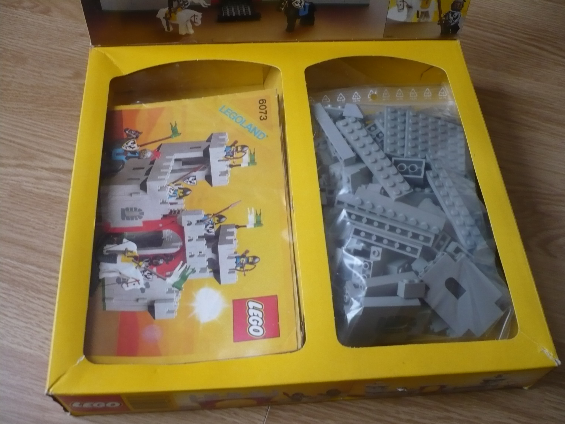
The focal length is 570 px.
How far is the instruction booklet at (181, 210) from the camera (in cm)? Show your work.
Endpoints: (193, 98), (193, 362)
Physical span ≈ 18.0 cm
Span in pixels = 362 - 98 = 264 px
Depth = focal length · physical span / span in pixels = 570 · 18.0 / 264 = 38.9 cm
